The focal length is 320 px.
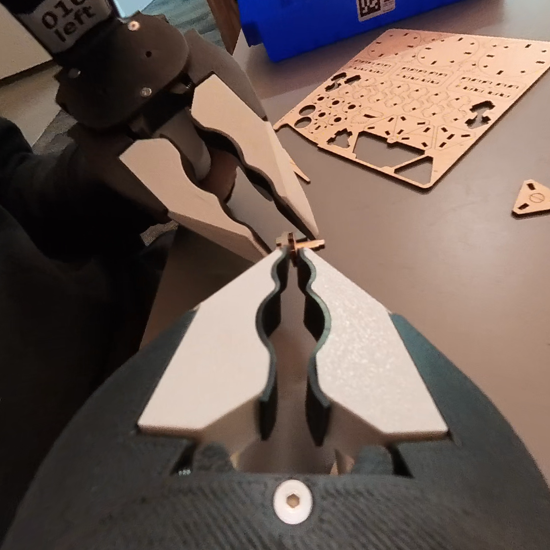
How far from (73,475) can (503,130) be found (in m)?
0.303

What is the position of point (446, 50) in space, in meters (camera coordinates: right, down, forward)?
(0.164, -0.214, 0.300)

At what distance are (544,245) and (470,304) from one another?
5.6 centimetres

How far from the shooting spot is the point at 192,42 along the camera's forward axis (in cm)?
18.0

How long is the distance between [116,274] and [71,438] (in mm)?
270

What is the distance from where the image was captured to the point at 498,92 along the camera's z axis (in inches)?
9.72

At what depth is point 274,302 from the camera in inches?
4.04

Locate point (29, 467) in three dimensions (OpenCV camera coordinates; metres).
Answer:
(-0.143, 0.112, 0.197)

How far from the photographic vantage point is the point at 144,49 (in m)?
0.177

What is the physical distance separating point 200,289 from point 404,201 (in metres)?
0.163

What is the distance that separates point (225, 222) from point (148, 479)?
0.119 metres

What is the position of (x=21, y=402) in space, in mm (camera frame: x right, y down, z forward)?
(-156, 79, 210)

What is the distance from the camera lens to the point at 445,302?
17.9cm

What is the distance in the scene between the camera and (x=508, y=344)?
15.6cm

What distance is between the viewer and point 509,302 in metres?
0.166

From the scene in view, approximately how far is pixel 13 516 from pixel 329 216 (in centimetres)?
26.3

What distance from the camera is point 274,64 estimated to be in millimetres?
413

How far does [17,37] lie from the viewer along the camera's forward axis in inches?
136.11
